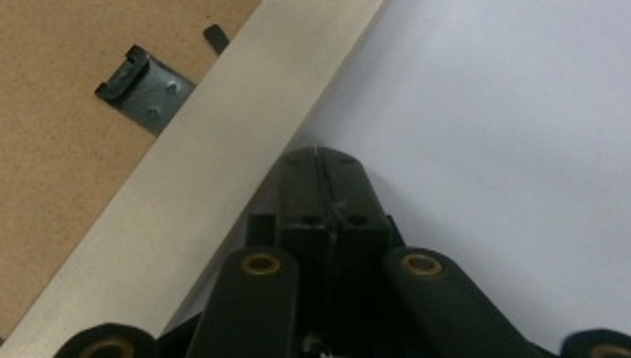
The small metal clip at (141, 88) lies at roughly 13.1 cm from the camera.
Pixel (227, 323) lies at roughly 5.9 cm from the camera.
Looking at pixel (245, 161) and pixel (152, 23), the camera sits closer to pixel (245, 161).
Relative to pixel (348, 130), pixel (458, 56) is further back by 2.5 cm.
Seen from the camera, pixel (69, 198) lies at a depth of 12.2 cm.
From the small metal clip at (141, 88) to pixel (227, 323) it is 9.2 cm.
